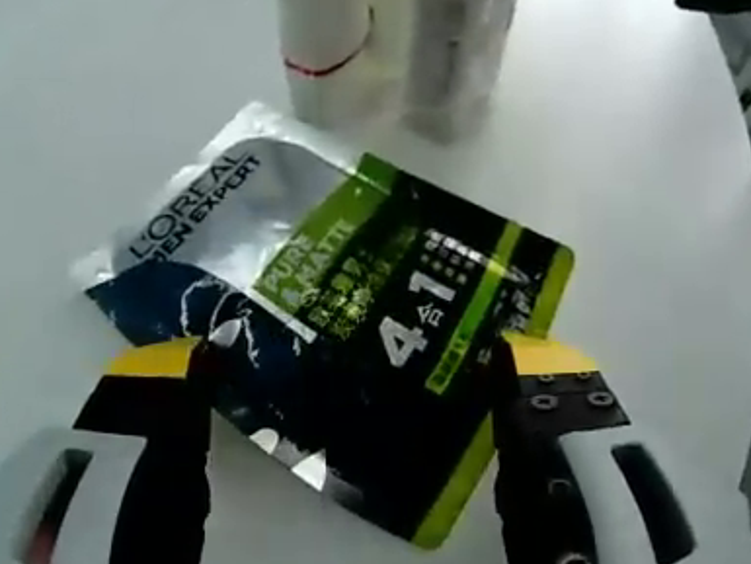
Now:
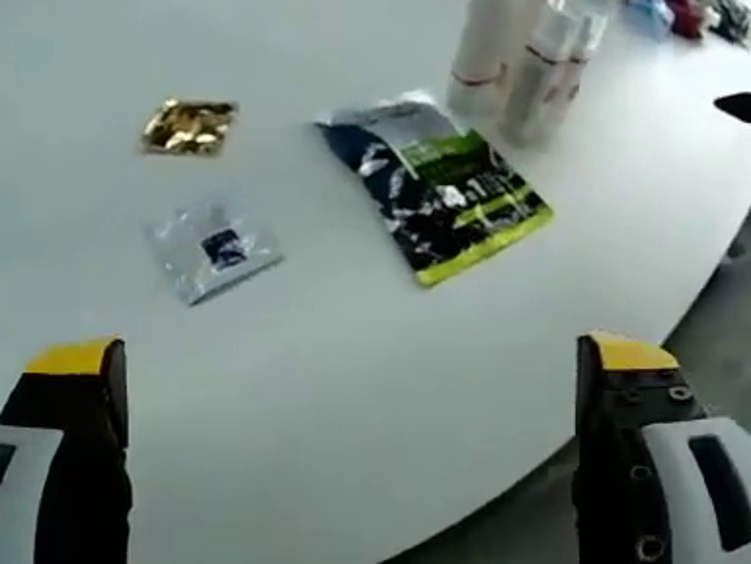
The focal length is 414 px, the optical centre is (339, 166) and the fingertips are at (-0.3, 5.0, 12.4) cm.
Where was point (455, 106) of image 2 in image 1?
[312, 118]
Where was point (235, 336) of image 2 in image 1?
out of view
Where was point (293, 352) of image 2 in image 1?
out of view
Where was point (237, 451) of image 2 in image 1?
out of view
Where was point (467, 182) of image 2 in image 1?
[410, 286]
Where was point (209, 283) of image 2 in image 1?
out of view
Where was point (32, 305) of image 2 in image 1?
out of view
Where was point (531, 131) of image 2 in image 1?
[465, 110]
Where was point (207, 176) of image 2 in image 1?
out of view
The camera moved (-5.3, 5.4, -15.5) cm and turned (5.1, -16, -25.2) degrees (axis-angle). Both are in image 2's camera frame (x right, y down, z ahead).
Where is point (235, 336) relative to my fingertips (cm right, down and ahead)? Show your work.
Match in image 1: out of view, so can't triangulate
Estimated depth ≈ 19.1 cm
Right of the camera ≈ -5.3 cm
Down from the camera ≈ 8.5 cm
From the fingertips = (right, down, depth) - fingertips = (-5.3, 8.5, 19.1) - (-0.3, 5.0, 12.4) = (-5.0, 3.5, 6.7) cm
Between the fingers? no
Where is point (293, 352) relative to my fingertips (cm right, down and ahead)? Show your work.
Match in image 1: out of view, so can't triangulate
Estimated depth ≈ 18.8 cm
Right of the camera ≈ -2.3 cm
Down from the camera ≈ 9.1 cm
From the fingertips = (right, down, depth) - fingertips = (-2.3, 9.1, 18.8) - (-0.3, 5.0, 12.4) = (-2.0, 4.1, 6.4) cm
Between the fingers? no
